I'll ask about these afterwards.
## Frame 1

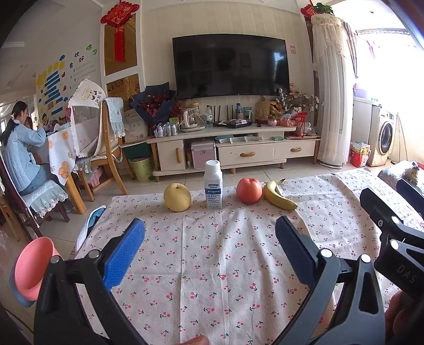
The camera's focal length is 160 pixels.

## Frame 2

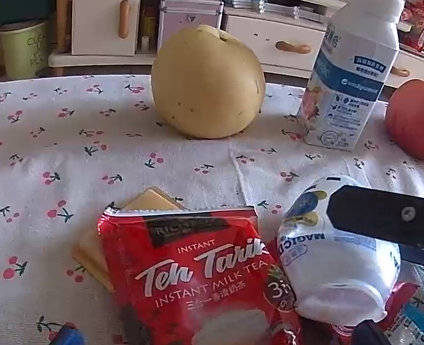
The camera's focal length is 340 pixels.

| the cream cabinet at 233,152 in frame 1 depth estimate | 148 cm |
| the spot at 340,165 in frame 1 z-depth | 142 cm |
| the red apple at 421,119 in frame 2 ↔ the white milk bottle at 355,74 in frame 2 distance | 10 cm |
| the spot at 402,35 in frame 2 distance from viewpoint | 129 cm |
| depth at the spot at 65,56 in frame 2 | 116 cm |
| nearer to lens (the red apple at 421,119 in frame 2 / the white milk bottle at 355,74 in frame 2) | the white milk bottle |
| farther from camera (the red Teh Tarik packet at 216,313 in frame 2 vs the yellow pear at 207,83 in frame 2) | the yellow pear |
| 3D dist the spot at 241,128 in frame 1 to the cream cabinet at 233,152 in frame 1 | 24 cm |
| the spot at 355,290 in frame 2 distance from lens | 11 cm |
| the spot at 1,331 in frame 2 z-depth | 12 cm |
